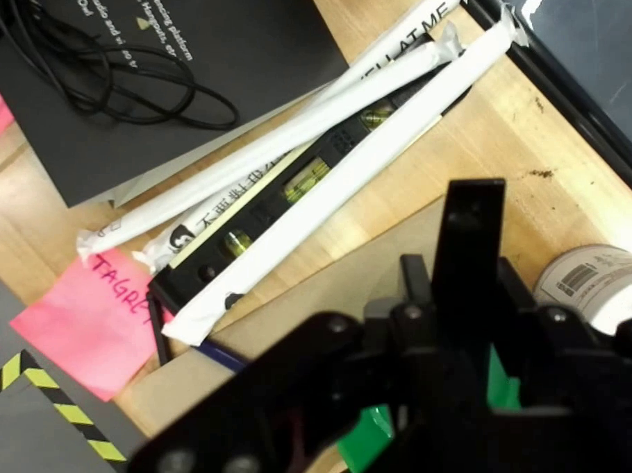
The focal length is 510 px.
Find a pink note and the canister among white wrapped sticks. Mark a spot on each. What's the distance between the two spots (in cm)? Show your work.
Pink note: at (91, 325), depth: about 31.5 cm
Canister among white wrapped sticks: at (351, 177), depth: about 27.5 cm
Difference in the image plane: about 18.4 cm
Depth difference = 31.5 - 27.5 = 4.0 cm
Total distance = sqrt(difference in the image plane^2 + depth difference^2) = sqrt(18.4^2 + 4.0^2) = 18.8 cm
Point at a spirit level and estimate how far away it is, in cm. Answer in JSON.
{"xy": [307, 181], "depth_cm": 28.9}
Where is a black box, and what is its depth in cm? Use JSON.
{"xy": [233, 55], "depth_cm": 28.3}
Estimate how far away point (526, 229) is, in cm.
30.6
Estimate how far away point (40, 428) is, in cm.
137.9
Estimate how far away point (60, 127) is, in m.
0.258
